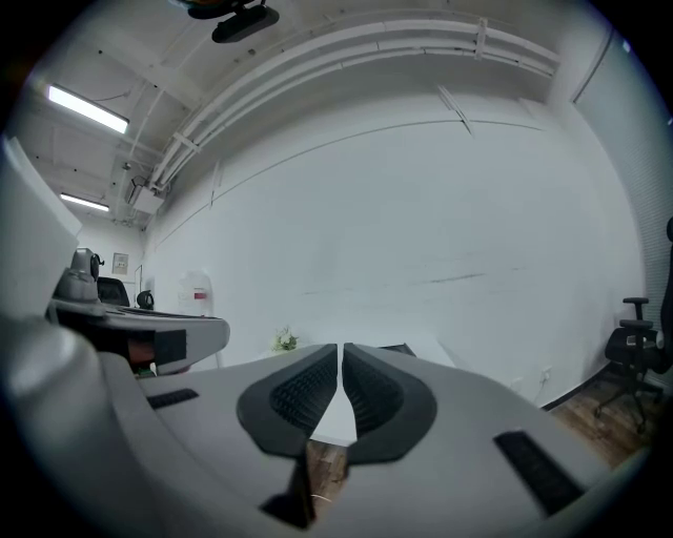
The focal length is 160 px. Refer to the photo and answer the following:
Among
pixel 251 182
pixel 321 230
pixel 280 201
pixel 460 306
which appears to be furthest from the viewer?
pixel 251 182

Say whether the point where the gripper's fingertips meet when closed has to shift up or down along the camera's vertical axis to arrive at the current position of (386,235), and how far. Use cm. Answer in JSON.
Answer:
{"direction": "up", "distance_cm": 21.6}

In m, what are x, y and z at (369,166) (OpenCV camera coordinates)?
(0.186, -0.618, 0.878)

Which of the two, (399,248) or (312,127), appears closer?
(399,248)

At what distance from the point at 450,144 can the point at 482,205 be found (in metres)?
0.446

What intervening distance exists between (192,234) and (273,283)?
59.41 inches

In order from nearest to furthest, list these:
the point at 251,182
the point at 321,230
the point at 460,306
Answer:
the point at 460,306
the point at 321,230
the point at 251,182

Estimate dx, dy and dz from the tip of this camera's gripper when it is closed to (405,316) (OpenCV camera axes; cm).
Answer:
(33.6, 19.8, 63.5)

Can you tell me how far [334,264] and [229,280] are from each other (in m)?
0.943

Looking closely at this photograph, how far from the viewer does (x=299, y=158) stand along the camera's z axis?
41.92 inches

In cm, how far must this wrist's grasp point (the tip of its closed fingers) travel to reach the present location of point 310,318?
85.2

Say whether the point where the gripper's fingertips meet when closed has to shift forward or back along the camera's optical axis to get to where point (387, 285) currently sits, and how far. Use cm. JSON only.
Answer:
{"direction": "forward", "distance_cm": 68.0}

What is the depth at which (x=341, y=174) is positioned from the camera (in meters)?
0.933

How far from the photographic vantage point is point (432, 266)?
2.370 feet

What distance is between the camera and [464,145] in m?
0.695

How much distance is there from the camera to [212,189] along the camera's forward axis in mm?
1434

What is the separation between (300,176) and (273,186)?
0.240m

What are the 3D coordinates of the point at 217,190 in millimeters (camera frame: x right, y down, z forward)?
(-1352, -842, 1406)

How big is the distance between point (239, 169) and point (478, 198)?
199.1cm

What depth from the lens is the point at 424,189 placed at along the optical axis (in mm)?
764

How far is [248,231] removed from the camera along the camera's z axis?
3.757ft

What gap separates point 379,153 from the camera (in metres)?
0.867

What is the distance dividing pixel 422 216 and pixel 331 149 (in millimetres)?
782

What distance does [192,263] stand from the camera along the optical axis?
1439 mm

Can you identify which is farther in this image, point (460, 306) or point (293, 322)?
point (293, 322)

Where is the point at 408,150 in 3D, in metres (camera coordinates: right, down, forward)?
(0.425, -0.716, 0.809)

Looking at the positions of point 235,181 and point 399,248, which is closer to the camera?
point 399,248
